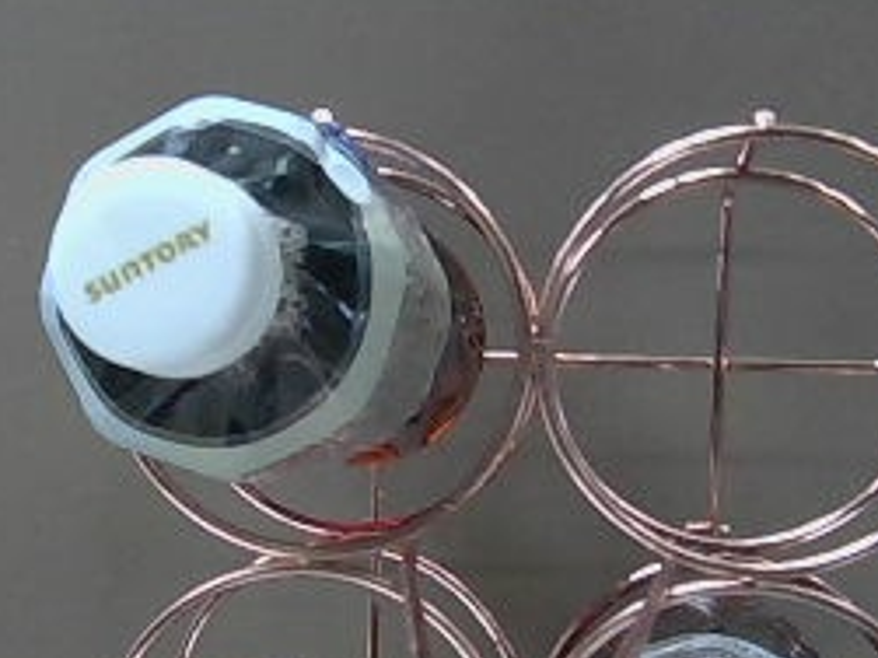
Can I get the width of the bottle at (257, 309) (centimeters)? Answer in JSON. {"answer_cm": 7.0}
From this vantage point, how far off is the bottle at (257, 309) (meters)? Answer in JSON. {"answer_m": 0.267}
